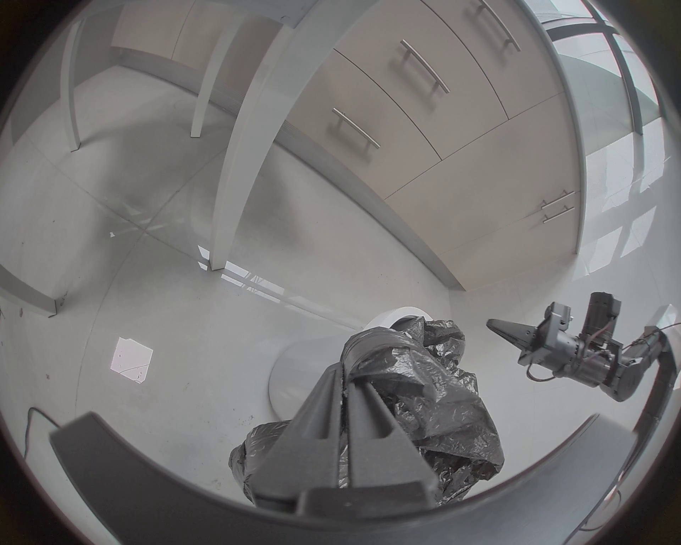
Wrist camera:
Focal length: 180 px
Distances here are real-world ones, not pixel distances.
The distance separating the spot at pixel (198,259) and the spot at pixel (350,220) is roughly 47.4 centimeters.
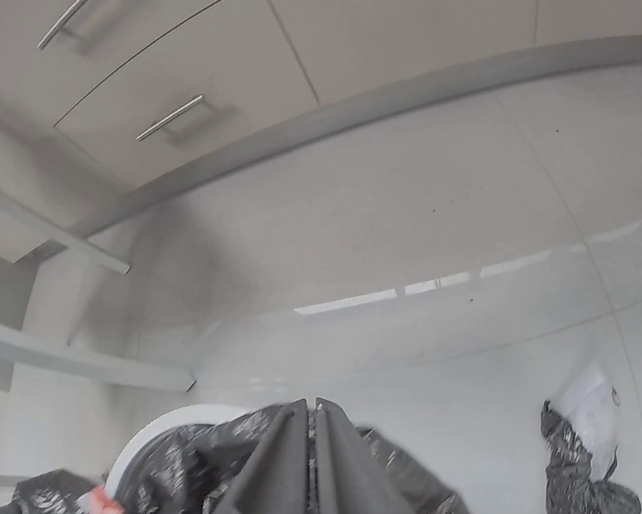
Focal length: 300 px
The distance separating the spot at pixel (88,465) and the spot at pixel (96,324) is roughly 33.9 centimeters.
